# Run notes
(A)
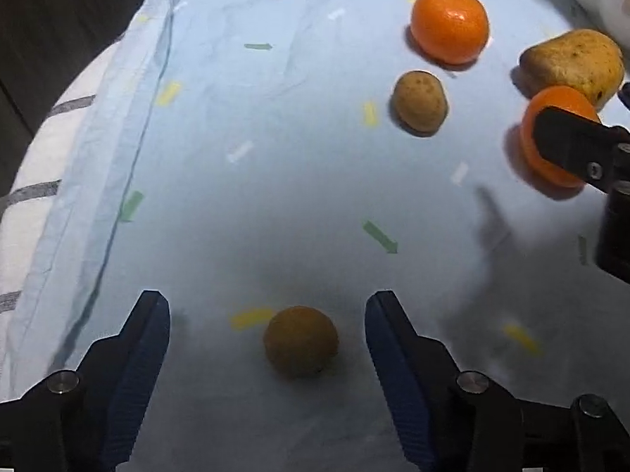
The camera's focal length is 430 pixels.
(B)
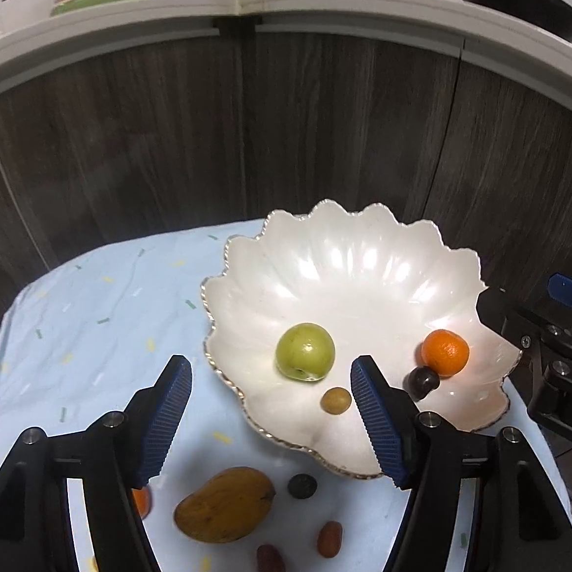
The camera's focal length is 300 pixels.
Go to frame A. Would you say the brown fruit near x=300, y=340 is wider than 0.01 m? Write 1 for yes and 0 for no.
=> 1
